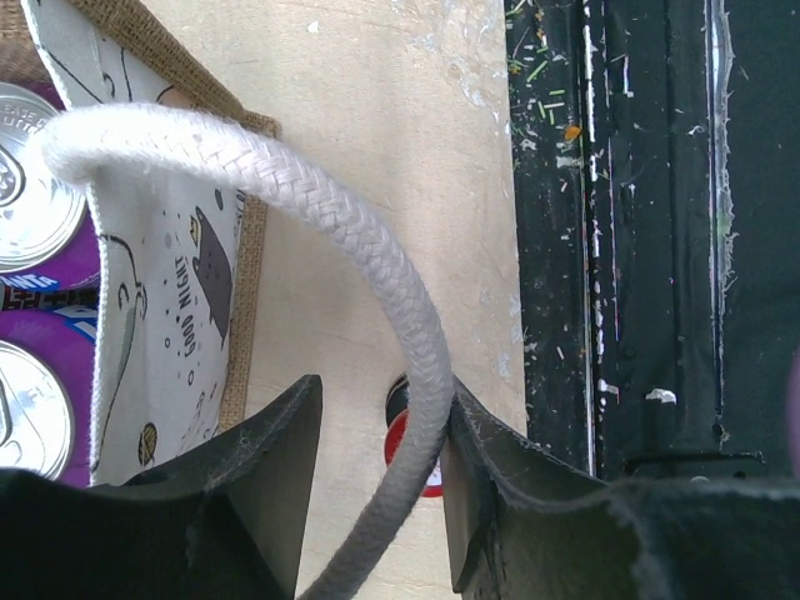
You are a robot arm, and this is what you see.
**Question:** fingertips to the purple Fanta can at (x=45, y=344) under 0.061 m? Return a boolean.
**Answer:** False

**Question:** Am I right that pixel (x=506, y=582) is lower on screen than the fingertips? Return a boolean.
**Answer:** True.

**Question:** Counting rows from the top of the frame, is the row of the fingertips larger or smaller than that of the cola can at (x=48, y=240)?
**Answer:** Larger.

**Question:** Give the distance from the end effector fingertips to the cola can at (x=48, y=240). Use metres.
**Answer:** 0.105 m.

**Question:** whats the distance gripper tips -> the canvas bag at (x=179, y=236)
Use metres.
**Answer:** 0.080 m.

